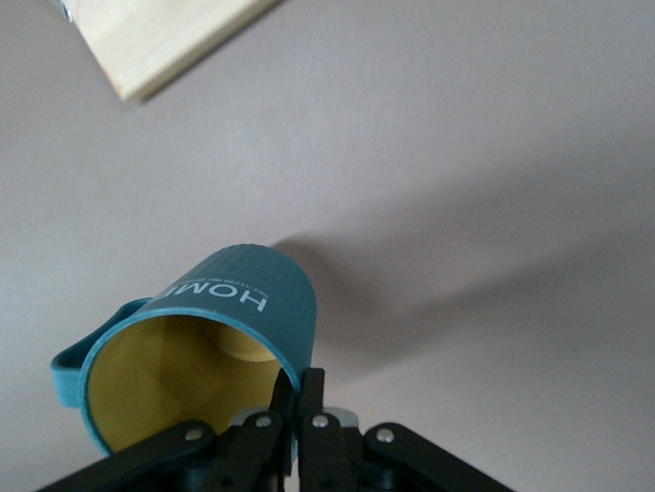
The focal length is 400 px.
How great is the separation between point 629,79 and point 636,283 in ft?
0.39

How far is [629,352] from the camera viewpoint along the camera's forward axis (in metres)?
0.25

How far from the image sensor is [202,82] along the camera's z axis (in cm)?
26.2

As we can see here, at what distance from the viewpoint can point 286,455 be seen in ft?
0.42

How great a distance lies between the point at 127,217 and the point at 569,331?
31.5cm

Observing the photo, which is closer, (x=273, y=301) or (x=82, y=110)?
(x=273, y=301)

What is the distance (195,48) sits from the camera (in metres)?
0.24

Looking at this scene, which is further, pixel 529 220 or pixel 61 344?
pixel 61 344

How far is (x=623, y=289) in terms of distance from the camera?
24.0cm

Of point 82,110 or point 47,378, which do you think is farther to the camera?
point 47,378

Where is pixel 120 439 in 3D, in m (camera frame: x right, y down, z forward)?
(-0.081, 0.074, 0.151)

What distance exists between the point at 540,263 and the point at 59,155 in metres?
0.34

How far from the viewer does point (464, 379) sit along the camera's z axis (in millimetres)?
270

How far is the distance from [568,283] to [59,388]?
0.27 meters

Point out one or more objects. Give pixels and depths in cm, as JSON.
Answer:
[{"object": "tabletop", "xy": [491, 154], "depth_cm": 23.9}, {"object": "cutting board", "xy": [155, 42], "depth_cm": 24.5}, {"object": "cup", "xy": [236, 297], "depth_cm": 14.6}]

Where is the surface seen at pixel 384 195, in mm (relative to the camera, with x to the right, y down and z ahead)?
(35, -34, 256)

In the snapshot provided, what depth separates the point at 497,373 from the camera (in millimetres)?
265

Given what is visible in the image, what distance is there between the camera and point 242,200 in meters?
0.27
